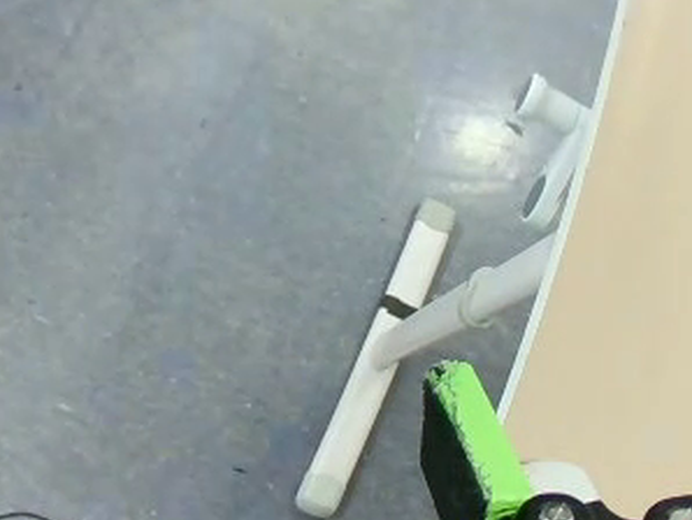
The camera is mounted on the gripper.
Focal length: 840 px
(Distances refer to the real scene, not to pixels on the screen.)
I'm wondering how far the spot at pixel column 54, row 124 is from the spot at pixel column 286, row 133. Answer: 0.39 meters.
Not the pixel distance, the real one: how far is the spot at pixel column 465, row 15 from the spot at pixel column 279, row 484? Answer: 0.88 meters.
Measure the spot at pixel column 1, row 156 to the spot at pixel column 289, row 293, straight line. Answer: 0.52 meters.
